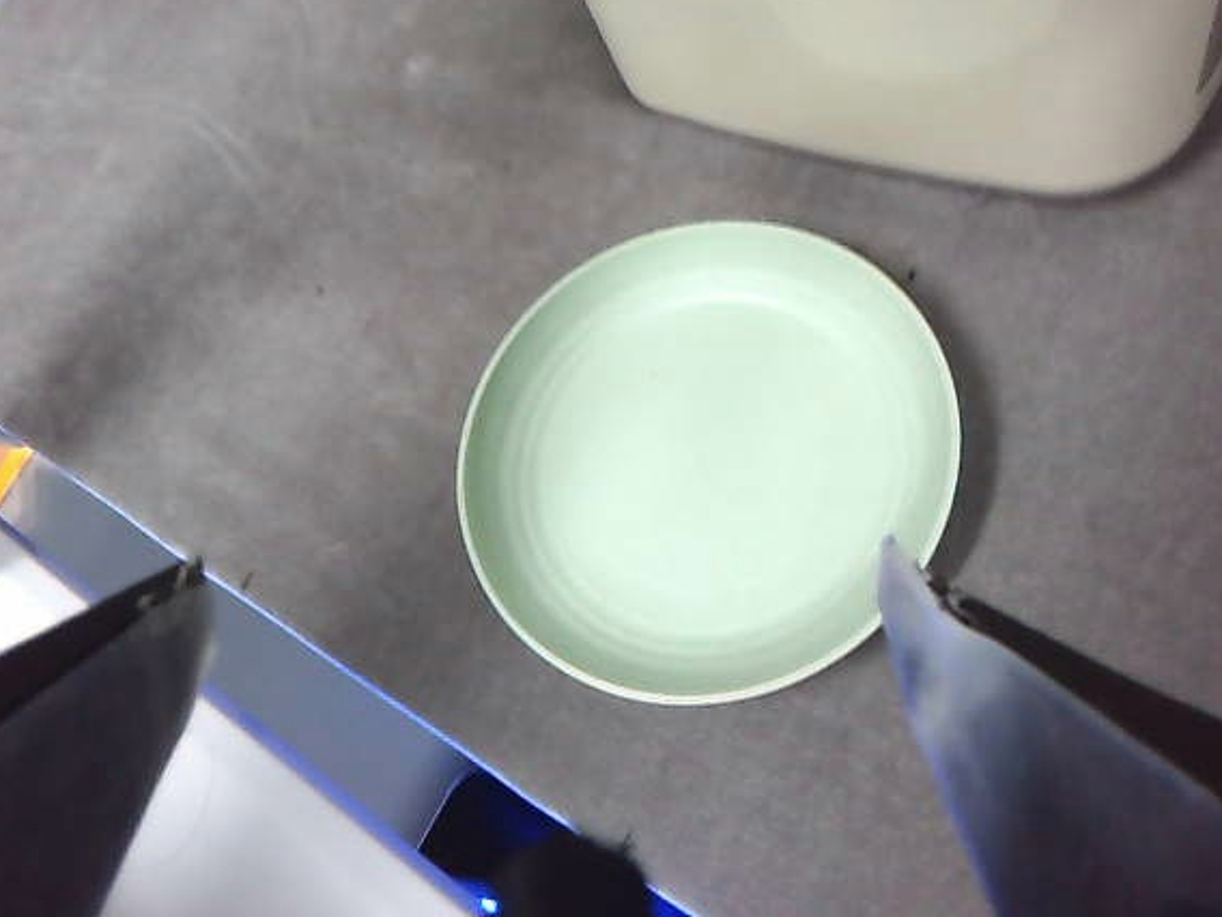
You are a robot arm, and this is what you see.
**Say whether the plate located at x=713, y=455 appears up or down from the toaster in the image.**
down

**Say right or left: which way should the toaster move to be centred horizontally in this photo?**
left

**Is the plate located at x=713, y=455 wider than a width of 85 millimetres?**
Yes

